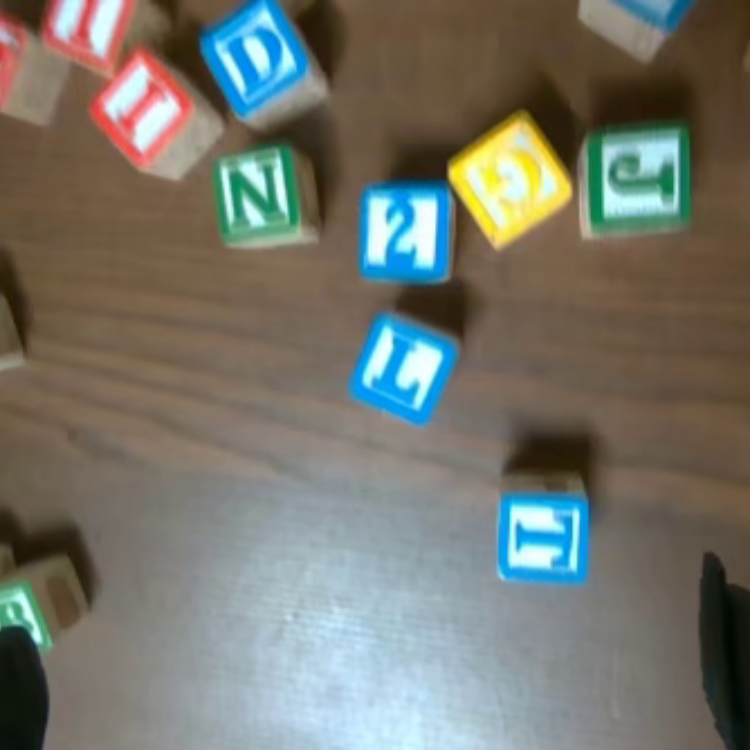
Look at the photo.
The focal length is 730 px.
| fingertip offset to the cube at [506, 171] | Right by 50mm, up by 41mm, forward by 172mm |
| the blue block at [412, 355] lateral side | Right |
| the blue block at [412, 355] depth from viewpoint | 249mm |
